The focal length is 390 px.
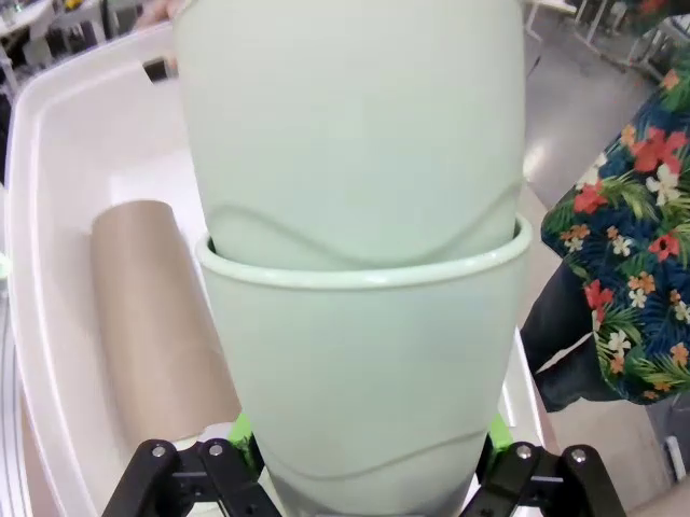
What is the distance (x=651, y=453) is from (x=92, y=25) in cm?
361.7

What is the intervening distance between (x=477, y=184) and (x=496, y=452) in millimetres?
78

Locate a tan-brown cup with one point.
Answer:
(152, 323)

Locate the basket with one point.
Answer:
(54, 182)

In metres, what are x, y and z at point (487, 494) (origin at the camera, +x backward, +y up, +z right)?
(-0.078, -0.054, 0.034)

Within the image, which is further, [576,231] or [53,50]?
[53,50]

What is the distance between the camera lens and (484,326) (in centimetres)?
7.1

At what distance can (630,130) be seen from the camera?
1.406 feet

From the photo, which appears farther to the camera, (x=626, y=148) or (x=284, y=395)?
(x=626, y=148)

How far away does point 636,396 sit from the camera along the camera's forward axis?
44.8cm

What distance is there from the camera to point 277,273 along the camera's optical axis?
0.06 m

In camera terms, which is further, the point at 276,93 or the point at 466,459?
the point at 466,459

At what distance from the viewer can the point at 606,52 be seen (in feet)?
10.60

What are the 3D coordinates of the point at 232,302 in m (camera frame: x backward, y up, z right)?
(-0.070, -0.005, -0.021)

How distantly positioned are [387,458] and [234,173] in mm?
67

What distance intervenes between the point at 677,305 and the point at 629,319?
0.09 metres

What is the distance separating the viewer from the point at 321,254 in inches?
2.42

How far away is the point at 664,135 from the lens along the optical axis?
0.36m

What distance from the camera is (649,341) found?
1.346 feet
